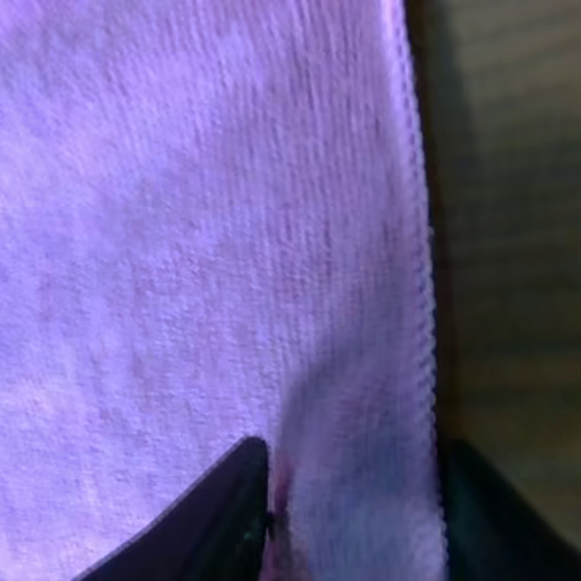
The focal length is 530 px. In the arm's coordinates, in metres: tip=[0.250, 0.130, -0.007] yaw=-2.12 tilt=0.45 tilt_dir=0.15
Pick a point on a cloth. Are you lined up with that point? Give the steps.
Cloth: at (139, 288)
Going straight down, the gripper lands at: (365, 464)
Error right in the picture: about -0.056 m
Error up in the picture: about 0.032 m
Picture right, in the arm's axes = (cos(yaw), sin(yaw)) = (cos(-2.12), sin(-2.12)) = (-0.522, -0.853)
Picture up, in the arm's axes = (-sin(yaw), cos(yaw)) = (0.853, -0.522)
Move = error right * picture right + error up * picture up = -0.056 * (-0.522, -0.853) + 0.032 * (0.853, -0.522) = (0.057, 0.031) m
Goal = tip + move = (0.250, 0.130) + (0.057, 0.031) = (0.307, 0.161) m
Length of the move = sqrt(0.057^2 + 0.031^2) = 0.065 m
Lined up (within 0.02 m)? 0.065 >= 0.02, so no
